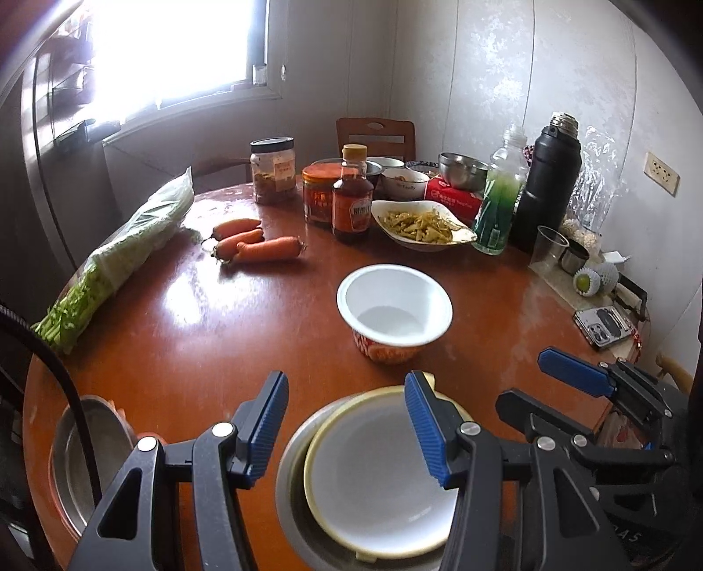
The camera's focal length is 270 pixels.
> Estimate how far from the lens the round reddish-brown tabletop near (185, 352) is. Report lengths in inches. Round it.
10 in.
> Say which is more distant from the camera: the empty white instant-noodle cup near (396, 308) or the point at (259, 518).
The empty white instant-noodle cup near (396, 308).
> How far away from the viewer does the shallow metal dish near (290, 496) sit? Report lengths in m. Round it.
0.13 m.
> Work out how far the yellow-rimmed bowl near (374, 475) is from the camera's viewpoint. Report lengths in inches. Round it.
6 in.
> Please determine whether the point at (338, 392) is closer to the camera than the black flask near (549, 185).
Yes.
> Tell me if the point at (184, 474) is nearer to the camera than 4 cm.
No.
